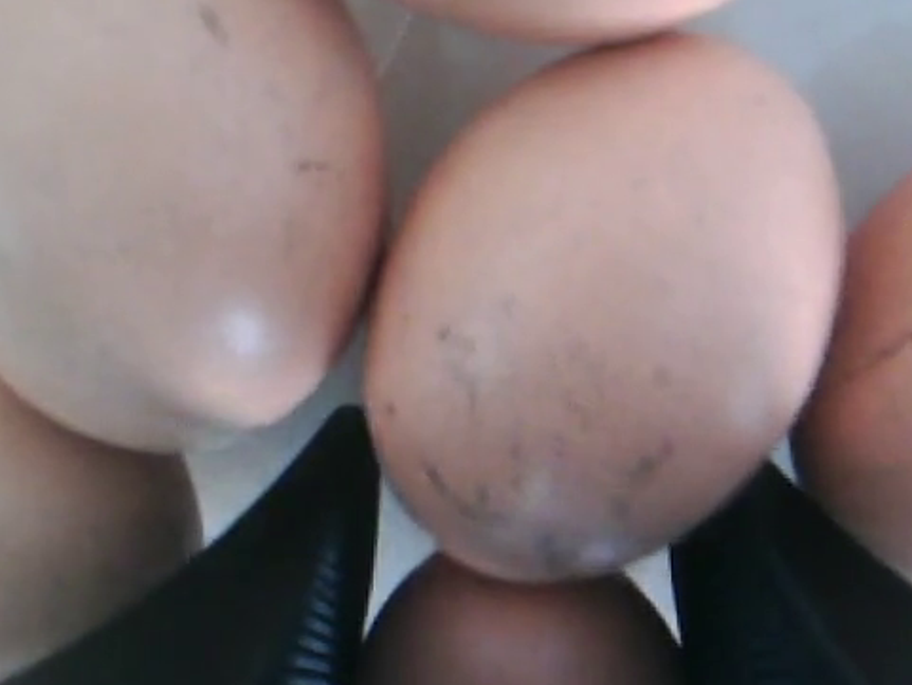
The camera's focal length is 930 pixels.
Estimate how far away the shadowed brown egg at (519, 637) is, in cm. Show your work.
Physical size ≈ 3.1 cm
Edge pixels: (368, 637), (672, 637)
Size in pixels = 672 - 368 = 304 px
Depth = focal length × physical size / size in pixels = 930 × 3.1 / 304 = 9.5 cm
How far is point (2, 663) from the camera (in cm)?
9.1
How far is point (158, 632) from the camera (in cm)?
7.1
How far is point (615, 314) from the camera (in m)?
0.075
